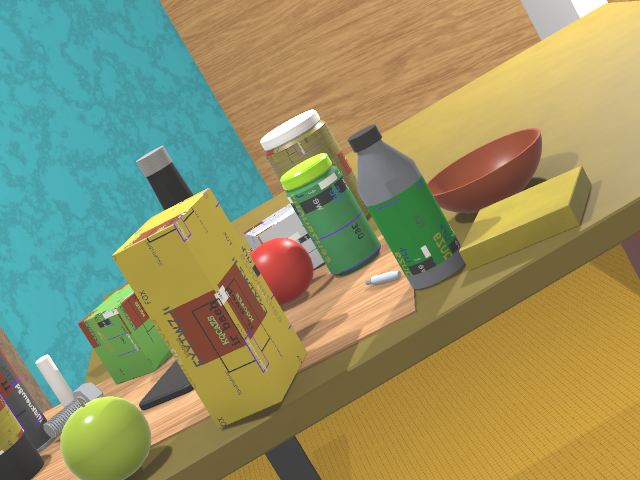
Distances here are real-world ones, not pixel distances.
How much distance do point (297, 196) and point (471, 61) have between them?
3.392 m

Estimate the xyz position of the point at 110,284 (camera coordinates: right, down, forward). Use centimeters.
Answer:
(-77.6, 16.5, 459.5)

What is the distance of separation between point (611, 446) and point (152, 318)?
1846 millimetres

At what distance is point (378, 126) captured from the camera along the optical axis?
4.955 m

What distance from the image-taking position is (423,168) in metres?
1.659

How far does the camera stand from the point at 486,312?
3.534 feet

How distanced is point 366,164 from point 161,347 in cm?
41.4

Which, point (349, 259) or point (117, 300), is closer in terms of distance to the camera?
point (349, 259)

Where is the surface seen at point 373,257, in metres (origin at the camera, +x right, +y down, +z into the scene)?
(0.058, 0.019, 1.349)

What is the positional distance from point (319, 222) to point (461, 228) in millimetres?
154

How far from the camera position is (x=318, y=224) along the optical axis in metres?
1.333

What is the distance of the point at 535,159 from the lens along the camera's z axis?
1.273 metres

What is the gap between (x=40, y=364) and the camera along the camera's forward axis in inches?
55.27

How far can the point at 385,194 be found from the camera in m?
1.135

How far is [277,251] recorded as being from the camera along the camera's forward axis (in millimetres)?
1341

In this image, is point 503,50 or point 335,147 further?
point 503,50
